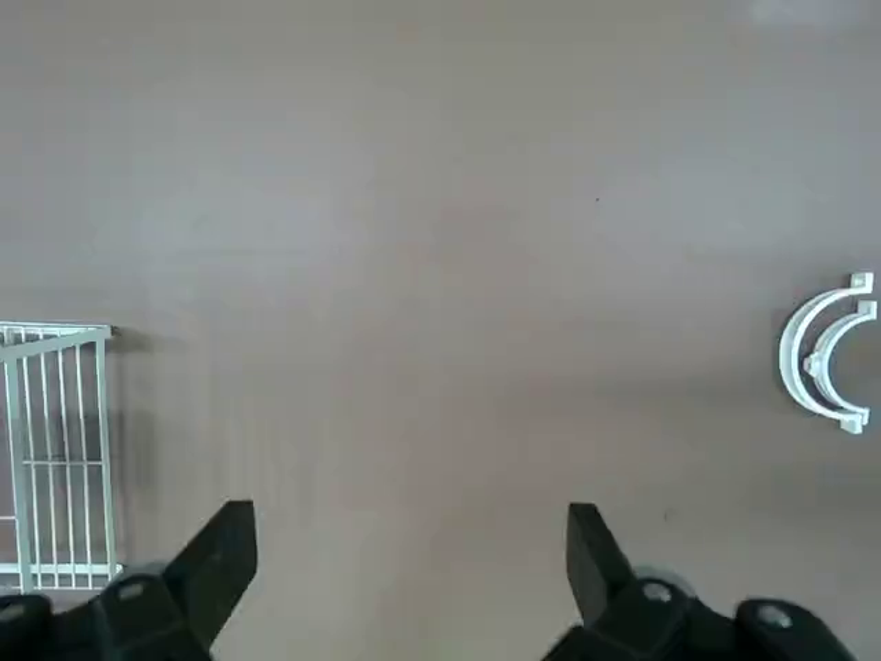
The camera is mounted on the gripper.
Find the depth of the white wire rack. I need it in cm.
around 63.4 cm
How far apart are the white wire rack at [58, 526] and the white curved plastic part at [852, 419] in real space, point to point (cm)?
around 96.3 cm
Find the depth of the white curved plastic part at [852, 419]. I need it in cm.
around 63.8 cm
